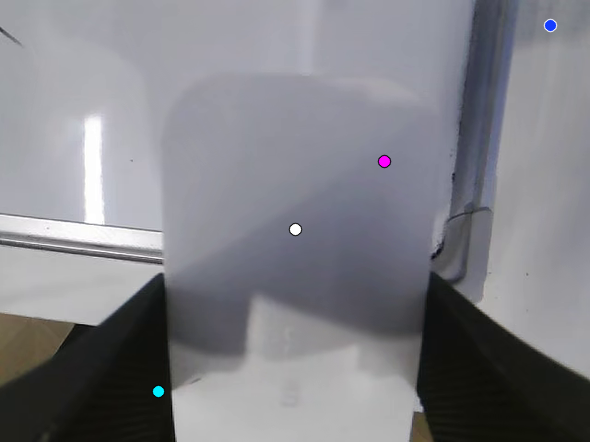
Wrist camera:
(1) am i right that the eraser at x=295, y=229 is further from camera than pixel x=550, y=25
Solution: no
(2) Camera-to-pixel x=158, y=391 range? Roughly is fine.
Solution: 100 millimeters
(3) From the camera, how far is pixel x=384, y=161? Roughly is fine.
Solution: 100 millimeters
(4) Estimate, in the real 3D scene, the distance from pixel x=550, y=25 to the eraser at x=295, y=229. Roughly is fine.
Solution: 180 millimeters
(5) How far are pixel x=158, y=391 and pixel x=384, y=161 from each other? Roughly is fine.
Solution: 71 millimeters
